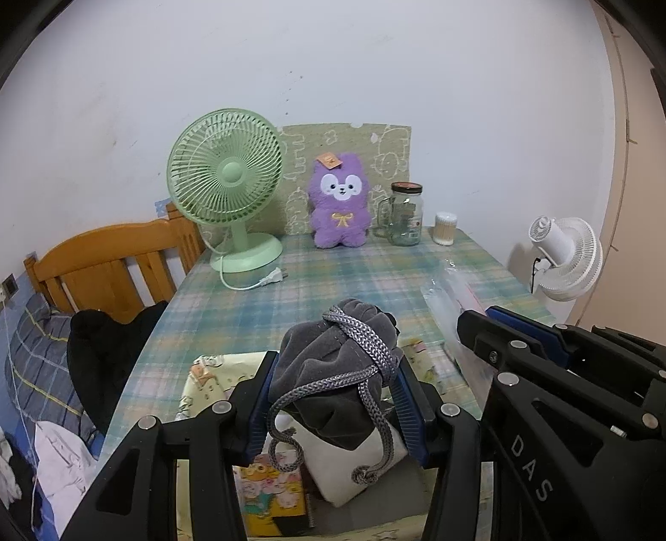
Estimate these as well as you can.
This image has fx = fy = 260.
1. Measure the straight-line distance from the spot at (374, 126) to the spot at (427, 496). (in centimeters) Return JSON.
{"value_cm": 68.4}
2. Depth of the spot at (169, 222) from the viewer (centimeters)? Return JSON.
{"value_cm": 57.3}
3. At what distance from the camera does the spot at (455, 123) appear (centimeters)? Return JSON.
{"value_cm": 56.3}
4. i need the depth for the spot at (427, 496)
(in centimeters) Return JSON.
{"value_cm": 15.0}
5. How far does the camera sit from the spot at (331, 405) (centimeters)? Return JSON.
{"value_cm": 8.0}
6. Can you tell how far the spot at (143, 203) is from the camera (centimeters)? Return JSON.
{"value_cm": 56.5}
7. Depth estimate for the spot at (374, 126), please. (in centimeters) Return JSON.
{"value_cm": 56.4}
